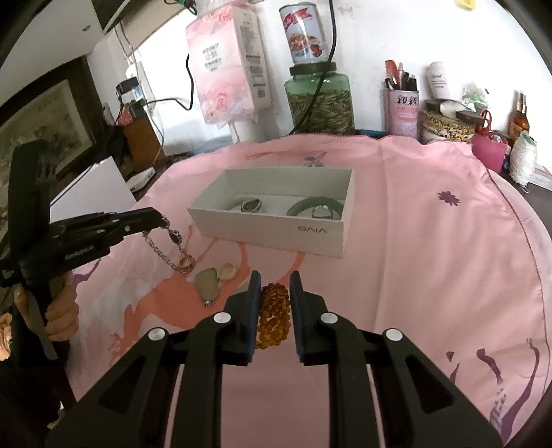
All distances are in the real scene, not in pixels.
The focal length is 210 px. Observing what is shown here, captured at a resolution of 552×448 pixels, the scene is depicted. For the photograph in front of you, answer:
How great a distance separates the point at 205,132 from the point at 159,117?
0.698 feet

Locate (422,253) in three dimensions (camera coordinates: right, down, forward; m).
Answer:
(0.144, 0.027, 0.169)

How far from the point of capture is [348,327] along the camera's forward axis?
0.07 metres

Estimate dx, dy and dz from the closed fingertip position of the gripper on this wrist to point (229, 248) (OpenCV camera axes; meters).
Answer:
(-0.054, -0.010, 0.115)

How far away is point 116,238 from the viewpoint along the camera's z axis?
13.8 cm

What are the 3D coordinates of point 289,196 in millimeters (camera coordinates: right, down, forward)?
(21, -40, 288)

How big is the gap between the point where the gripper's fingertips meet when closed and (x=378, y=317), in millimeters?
90

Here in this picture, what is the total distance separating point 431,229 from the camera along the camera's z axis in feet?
0.61

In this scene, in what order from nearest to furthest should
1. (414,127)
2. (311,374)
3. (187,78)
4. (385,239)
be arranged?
(311,374)
(385,239)
(414,127)
(187,78)

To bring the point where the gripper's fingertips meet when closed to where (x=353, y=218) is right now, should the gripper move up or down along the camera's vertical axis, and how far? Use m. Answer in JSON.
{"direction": "up", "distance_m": 0.045}

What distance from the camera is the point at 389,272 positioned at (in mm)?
168

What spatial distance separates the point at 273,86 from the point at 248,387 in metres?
0.50

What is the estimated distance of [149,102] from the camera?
45.9 centimetres

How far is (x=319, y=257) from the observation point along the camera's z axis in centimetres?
20.4

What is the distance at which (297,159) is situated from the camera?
35.9 centimetres

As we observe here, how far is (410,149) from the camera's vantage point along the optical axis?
0.936 feet

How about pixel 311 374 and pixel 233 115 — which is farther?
pixel 233 115

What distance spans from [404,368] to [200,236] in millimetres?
269

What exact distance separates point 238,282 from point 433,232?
0.21m

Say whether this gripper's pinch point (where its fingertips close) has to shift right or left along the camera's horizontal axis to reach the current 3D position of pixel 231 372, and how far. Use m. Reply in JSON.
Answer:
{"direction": "left", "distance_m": 0.035}

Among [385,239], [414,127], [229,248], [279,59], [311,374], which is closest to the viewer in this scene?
[311,374]

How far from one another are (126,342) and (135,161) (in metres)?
2.53

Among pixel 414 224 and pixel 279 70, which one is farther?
pixel 279 70

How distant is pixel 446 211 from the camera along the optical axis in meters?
0.20

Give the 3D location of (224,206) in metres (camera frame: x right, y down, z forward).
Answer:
(-0.074, -0.028, 0.306)

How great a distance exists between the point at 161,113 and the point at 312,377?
0.76 m

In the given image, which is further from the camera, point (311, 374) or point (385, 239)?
point (385, 239)
